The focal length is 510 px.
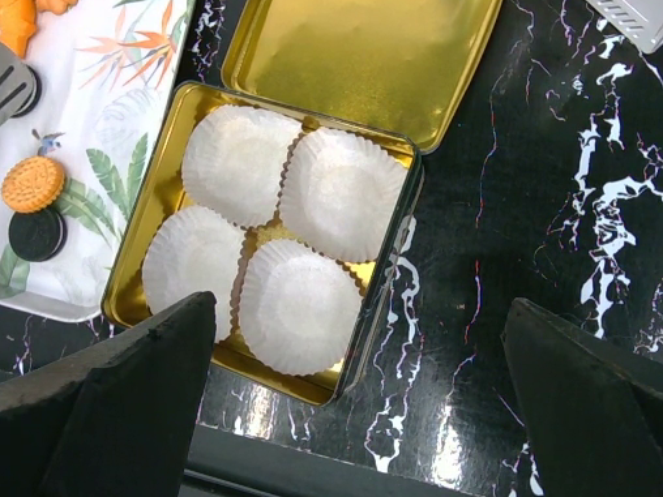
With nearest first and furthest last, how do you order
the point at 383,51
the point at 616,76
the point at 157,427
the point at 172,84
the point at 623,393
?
the point at 623,393 → the point at 157,427 → the point at 616,76 → the point at 383,51 → the point at 172,84

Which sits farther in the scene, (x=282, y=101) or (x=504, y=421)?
(x=282, y=101)

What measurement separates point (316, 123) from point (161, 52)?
0.514ft

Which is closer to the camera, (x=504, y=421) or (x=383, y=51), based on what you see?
(x=504, y=421)

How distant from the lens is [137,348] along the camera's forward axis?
10.3cm

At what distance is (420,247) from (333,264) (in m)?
0.061

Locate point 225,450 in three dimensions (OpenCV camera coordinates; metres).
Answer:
(-0.077, 0.148, 0.378)

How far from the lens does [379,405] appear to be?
341 millimetres

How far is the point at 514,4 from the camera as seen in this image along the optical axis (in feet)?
1.115

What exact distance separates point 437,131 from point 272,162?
0.118m

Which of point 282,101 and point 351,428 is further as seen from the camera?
point 282,101

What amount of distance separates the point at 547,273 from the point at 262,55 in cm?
25.7

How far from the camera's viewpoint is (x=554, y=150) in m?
0.325

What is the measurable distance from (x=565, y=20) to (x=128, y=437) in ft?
1.170

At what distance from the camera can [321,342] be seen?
342 mm

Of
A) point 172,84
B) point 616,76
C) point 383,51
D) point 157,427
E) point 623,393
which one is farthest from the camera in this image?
point 172,84

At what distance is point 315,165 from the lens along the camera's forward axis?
1.153 ft

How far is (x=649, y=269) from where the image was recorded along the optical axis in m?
0.304

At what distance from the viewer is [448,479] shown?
1.068 feet

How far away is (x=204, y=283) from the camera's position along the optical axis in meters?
0.358

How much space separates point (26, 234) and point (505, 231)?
14.10 inches

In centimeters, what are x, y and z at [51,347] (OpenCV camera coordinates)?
(-22.0, 7.8, 41.4)

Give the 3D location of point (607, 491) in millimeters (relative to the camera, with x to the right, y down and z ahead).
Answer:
(47, 42, 84)
